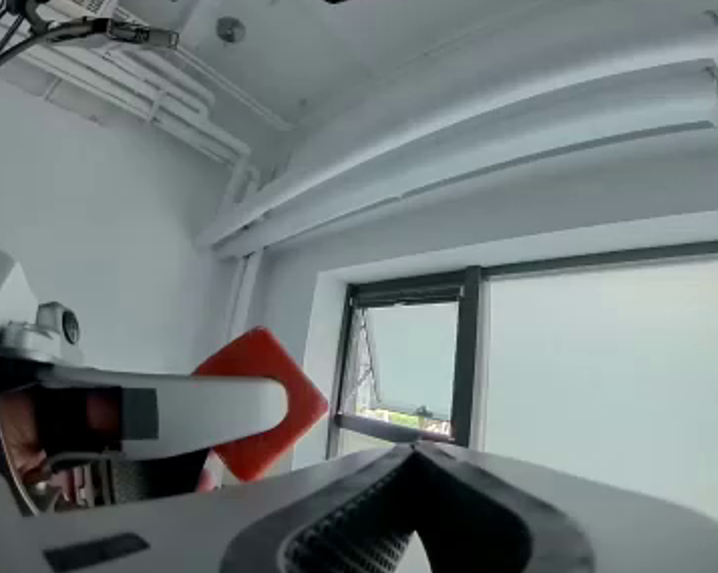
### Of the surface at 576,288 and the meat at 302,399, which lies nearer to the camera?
The meat at 302,399 is nearer.

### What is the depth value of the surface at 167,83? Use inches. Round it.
Close to 72 inches.

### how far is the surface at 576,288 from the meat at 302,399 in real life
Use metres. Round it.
Somewhere around 1.34 metres.

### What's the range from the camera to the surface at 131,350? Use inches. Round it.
77 inches from the camera.

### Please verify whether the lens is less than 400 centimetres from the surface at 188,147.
yep

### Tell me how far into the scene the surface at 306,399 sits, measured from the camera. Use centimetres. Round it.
Its depth is about 16 centimetres.

